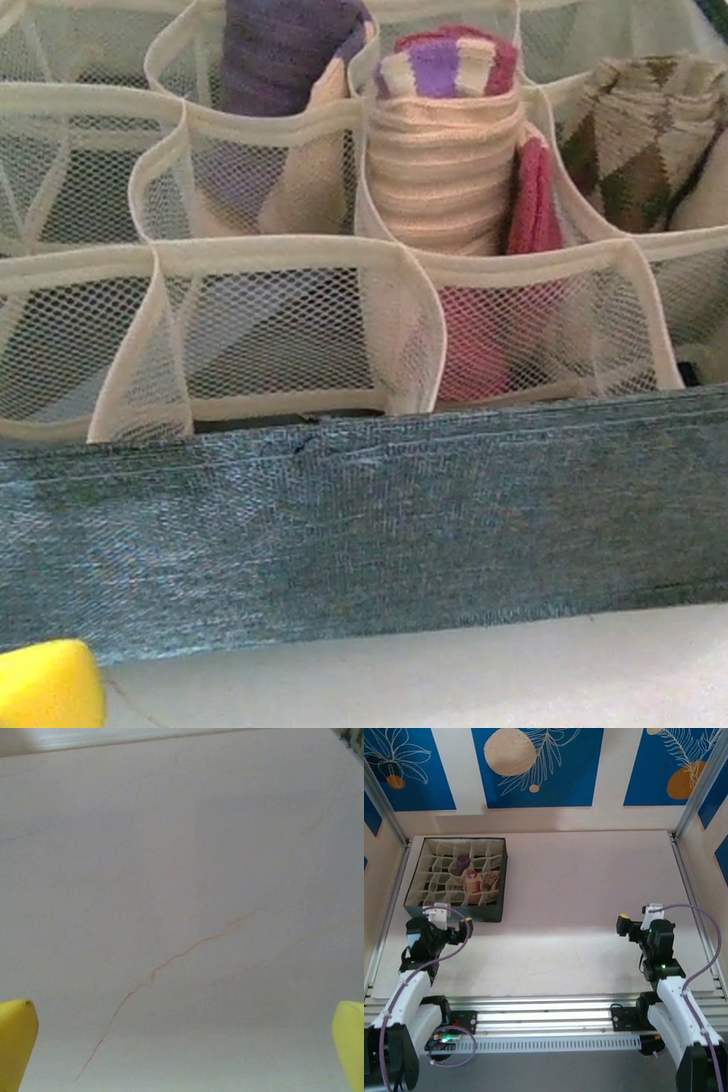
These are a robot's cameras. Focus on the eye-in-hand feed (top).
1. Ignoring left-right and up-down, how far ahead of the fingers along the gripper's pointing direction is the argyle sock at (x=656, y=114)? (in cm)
around 15.4 cm
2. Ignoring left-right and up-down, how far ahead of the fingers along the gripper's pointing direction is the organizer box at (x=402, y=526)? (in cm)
around 5.0 cm
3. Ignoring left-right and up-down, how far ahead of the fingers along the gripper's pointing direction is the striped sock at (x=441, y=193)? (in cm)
around 14.3 cm
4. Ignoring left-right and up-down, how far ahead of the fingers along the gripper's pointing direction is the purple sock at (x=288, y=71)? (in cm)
around 20.1 cm
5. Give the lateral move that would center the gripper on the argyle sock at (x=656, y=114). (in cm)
6.2 cm right
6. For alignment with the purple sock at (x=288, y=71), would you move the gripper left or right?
left
